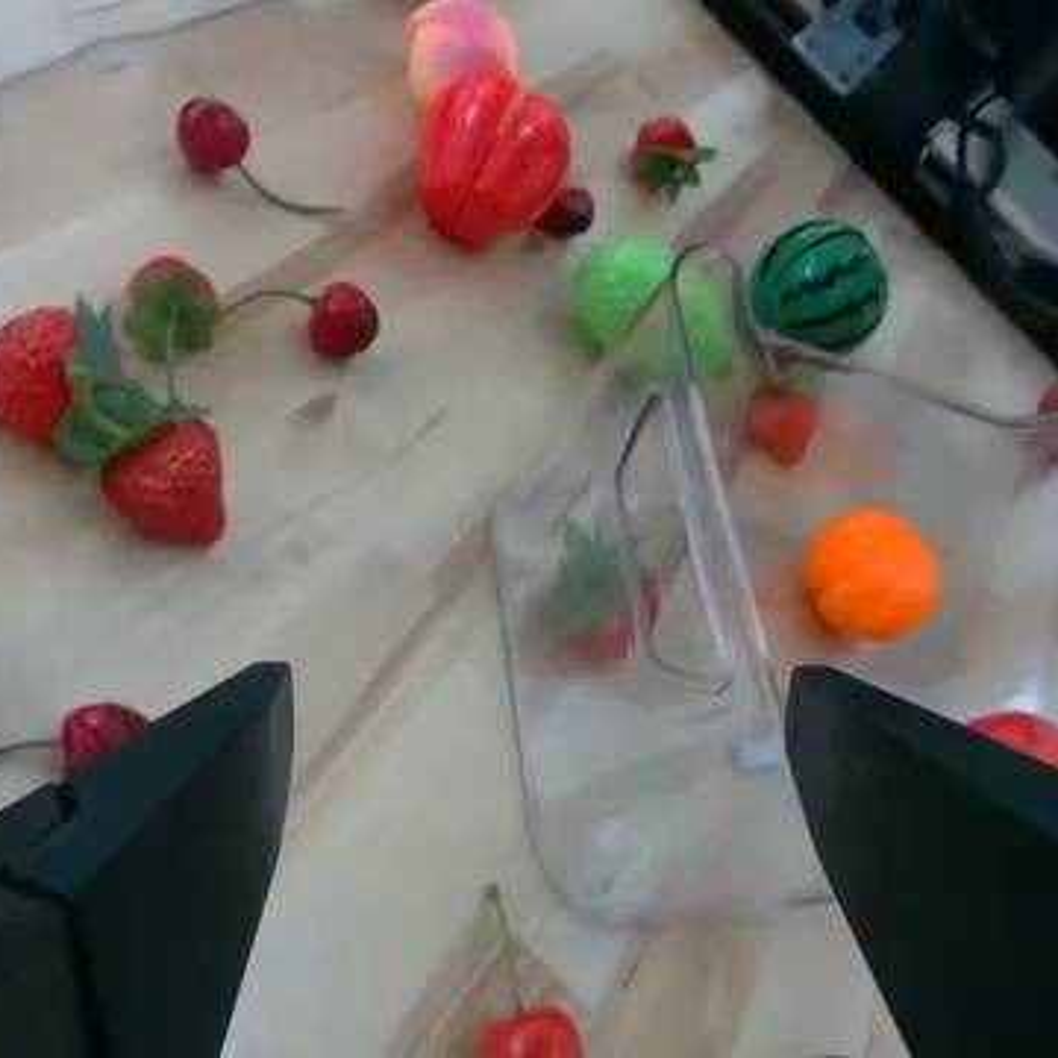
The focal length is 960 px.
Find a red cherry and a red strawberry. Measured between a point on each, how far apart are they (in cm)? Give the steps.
Red cherry: at (210, 127), depth ~ 30.8 cm
Red strawberry: at (10, 377), depth ~ 22.9 cm
Offset in the image plane ~ 9.9 cm
Depth offset = 30.8 - 22.9 = 7.9 cm
Total distance = sqrt(offset in the image plane**2 + depth offset**2) = sqrt(9.9**2 + 7.9**2) = 12.7 cm
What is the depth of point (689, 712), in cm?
32.1
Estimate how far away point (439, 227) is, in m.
0.364
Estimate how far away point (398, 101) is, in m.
0.398
